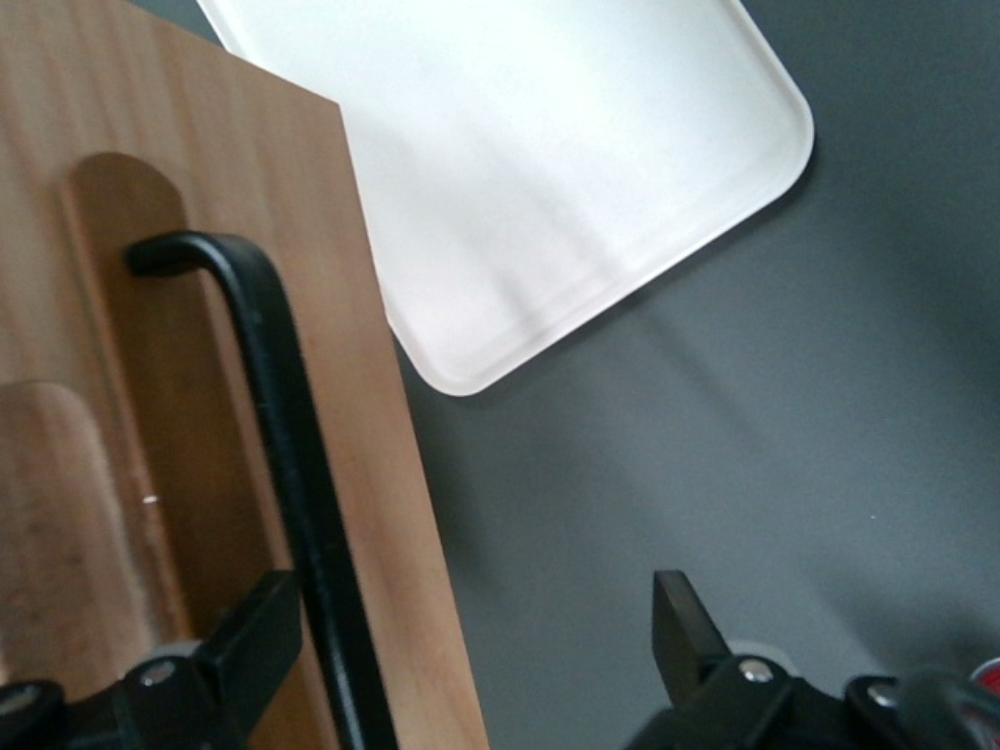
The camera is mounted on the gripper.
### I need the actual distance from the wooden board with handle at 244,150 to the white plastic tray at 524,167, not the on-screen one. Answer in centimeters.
~22.0 cm

